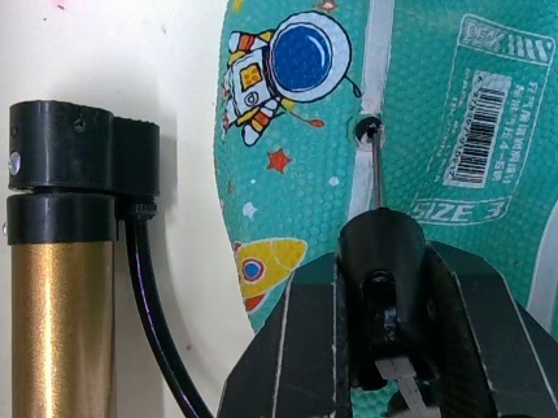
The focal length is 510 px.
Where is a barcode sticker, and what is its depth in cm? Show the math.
Location: (469, 164)
Edges: (463, 187), (491, 72)
Apparent size = √((491 − 463)² + (187 − 72)²) = 118 px
Real size ≈ 2.9 cm
Depth = focal length × real size / apparent size = 510 × 2.9 / 118 = 12.5 cm
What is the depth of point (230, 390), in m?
0.066
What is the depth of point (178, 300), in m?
0.164
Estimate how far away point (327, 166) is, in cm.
11.4
